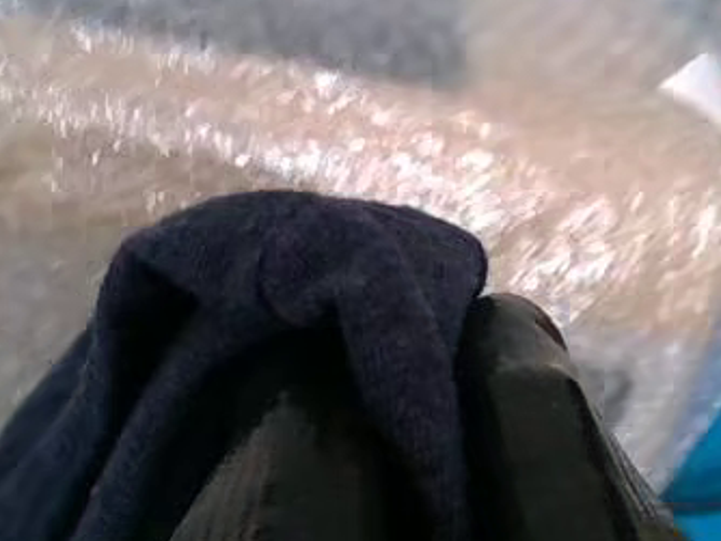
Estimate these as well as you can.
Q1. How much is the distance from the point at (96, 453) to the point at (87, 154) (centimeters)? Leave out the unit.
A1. 14.4

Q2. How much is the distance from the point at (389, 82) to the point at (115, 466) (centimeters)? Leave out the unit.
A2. 16.4

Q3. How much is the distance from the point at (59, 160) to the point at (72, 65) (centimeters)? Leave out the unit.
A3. 2.5

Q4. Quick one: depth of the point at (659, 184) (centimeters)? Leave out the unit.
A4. 24.5

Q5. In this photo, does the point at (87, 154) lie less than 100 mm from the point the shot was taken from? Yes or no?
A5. no

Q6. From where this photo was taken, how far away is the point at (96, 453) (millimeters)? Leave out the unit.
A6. 103

